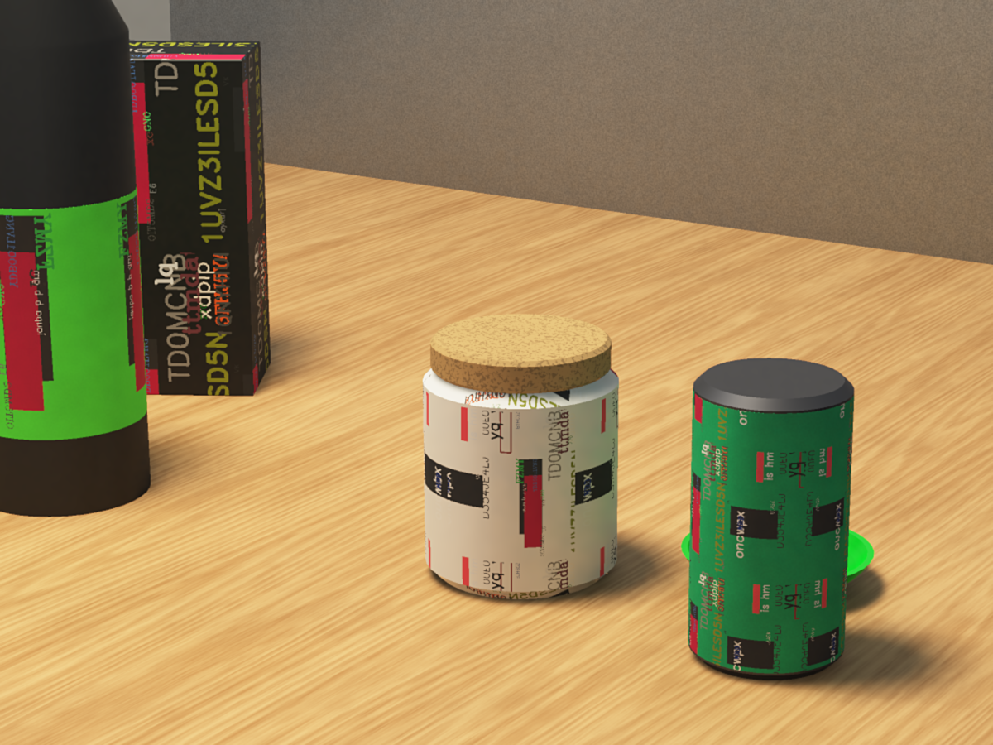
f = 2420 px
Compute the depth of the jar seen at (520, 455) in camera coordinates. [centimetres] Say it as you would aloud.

One hundred six centimetres

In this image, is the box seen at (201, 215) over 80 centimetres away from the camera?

Yes

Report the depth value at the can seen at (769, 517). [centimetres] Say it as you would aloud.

Ninety-eight centimetres

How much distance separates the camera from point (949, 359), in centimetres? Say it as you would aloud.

One hundred forty-five centimetres

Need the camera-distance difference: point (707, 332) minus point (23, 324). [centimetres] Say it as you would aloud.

Thirty-four centimetres

